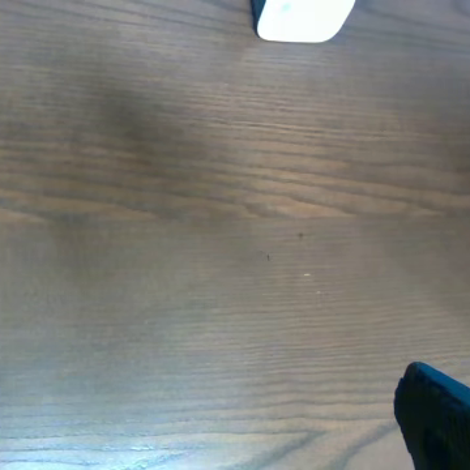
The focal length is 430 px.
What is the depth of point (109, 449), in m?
0.305
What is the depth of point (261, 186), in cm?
38.4
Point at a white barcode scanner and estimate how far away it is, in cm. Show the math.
Pixel: (289, 25)
Edge pixels: (256, 21), (344, 21)
Apparent size = 344 − 256 = 88 px
Physical size ≈ 8.8 cm
Distance from the camera = focal length × physical size / apparent size = 430 × 8.8 / 88 = 43.0 cm
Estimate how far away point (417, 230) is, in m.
0.409
